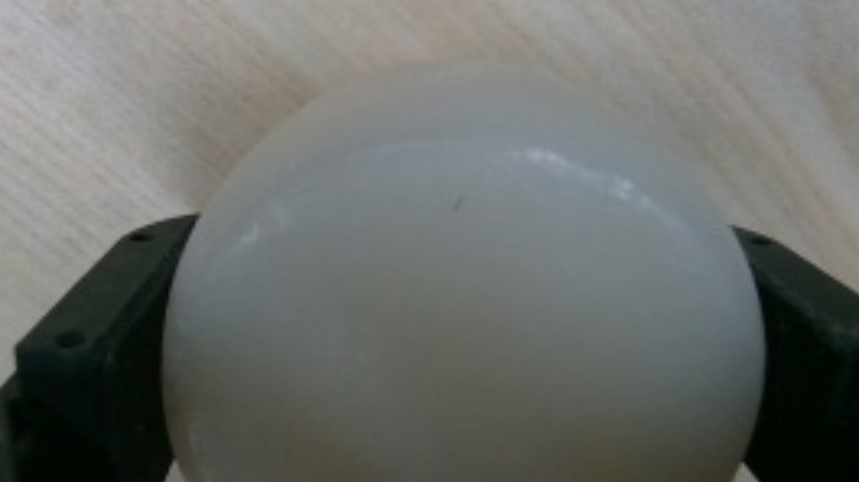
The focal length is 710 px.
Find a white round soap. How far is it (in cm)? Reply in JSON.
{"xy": [463, 333], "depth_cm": 7.0}
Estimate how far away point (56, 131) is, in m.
0.110
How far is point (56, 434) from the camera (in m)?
0.068
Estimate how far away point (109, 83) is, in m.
0.108
